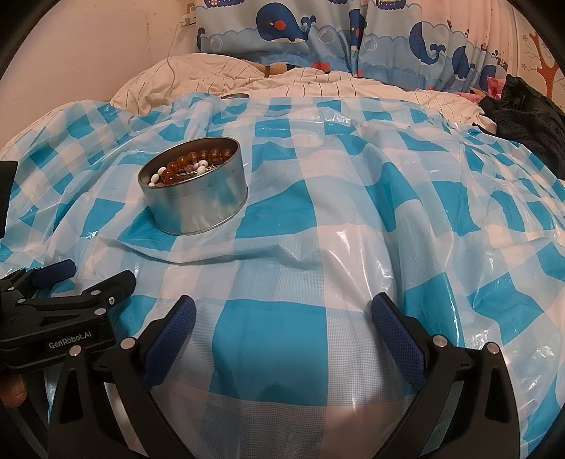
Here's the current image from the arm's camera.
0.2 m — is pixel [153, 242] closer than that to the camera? yes
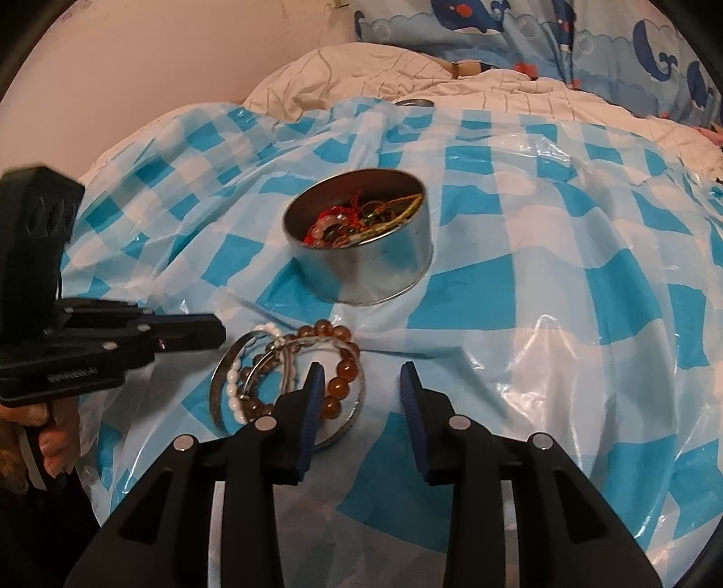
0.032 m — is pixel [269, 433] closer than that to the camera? no
